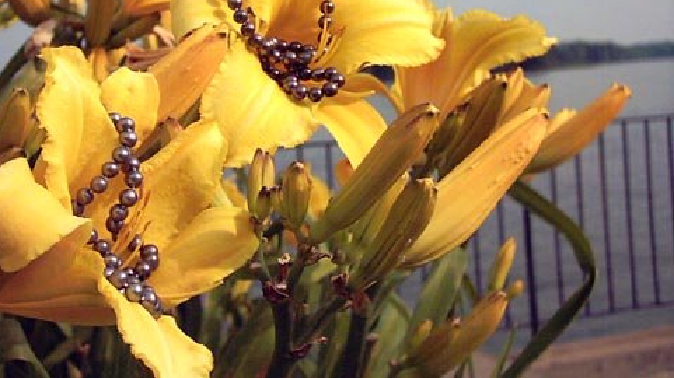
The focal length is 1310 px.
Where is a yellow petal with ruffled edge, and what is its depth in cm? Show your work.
Pixel: (72, 123)
Edges: (69, 46), (70, 206)
Size in the image = √((70 − 69)² + (206 − 46)²) = 160 px
True size ≈ 6.5 cm
Depth = focal length × true size ÷ size in the image = 1310 × 6.5 ÷ 160 = 53.2 cm
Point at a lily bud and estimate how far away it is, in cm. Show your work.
Pixel: (379, 170)
Edges: (314, 242), (433, 107)
Size in the image = √((433 − 314)² + (242 − 107)²) = 180 px
True size ≈ 8.0 cm
Depth = focal length × true size ÷ size in the image = 1310 × 8.0 ÷ 180 = 58.2 cm
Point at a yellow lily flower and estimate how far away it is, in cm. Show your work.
Pixel: (154, 216)
Edges: (45, 51), (182, 375)
Size in the image = √((182 − 45)² + (375 − 51)²) = 352 px
True size ≈ 14.3 cm
Depth = focal length × true size ÷ size in the image = 1310 × 14.3 ÷ 352 = 53.2 cm
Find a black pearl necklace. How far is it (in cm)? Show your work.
Pixel: (118, 217)
Edges: (109, 114), (133, 301)
Size in the image = √((133 − 109)² + (301 − 114)²) = 189 px
True size ≈ 7.9 cm
Depth = focal length × true size ÷ size in the image = 1310 × 7.9 ÷ 189 = 54.8 cm
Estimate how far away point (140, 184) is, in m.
0.548
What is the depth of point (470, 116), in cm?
68.3
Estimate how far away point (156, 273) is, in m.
0.546
